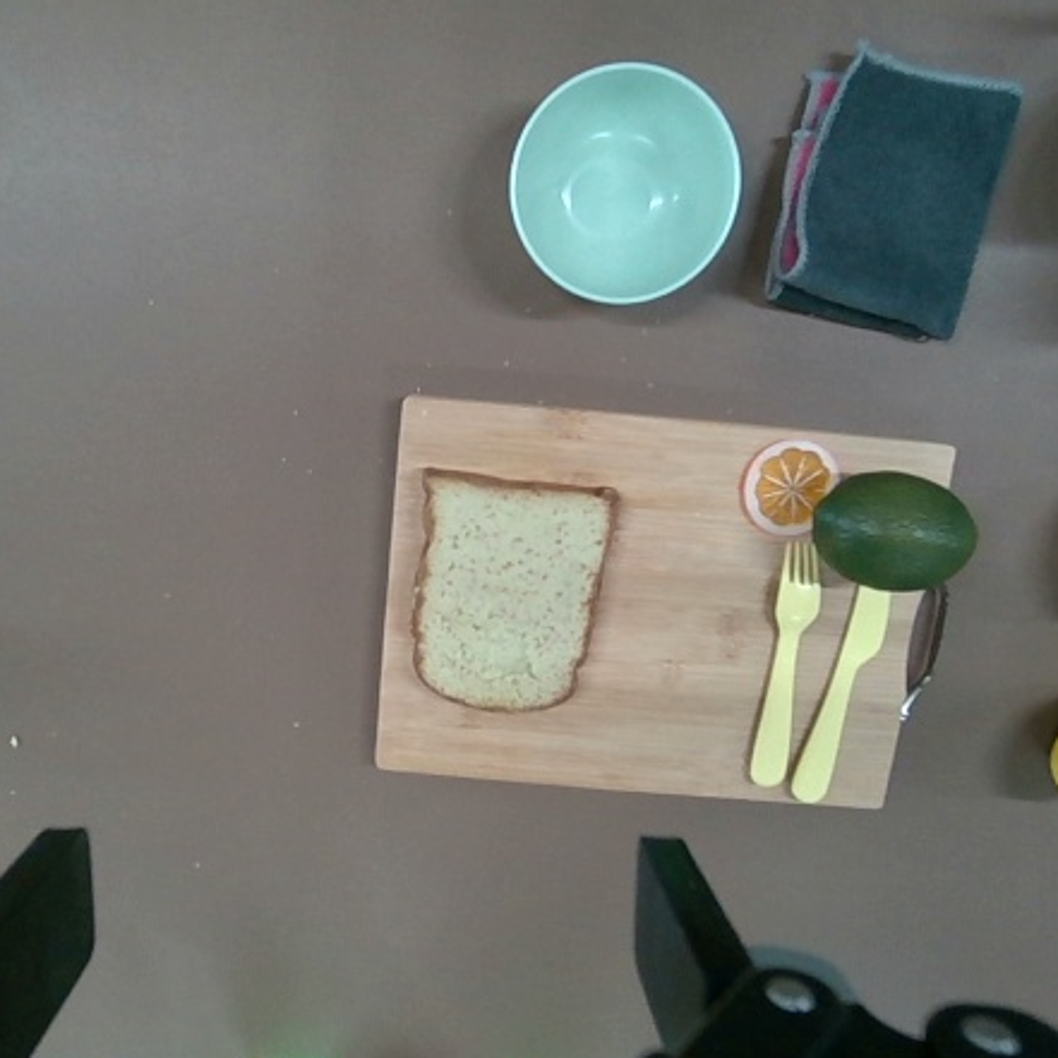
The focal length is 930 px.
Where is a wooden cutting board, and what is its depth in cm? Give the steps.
Position in the image: (658, 718)
Endpoints: (647, 790), (678, 419)
Size in pixels = √((678 − 647)² + (790 − 419)²) = 372 px
Actual size ≈ 23.8 cm
Depth = focal length × actual size ÷ size in pixels = 930 × 23.8 ÷ 372 = 59.5 cm
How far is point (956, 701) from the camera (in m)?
0.593
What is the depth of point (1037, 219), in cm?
53.6
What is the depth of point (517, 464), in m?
0.559
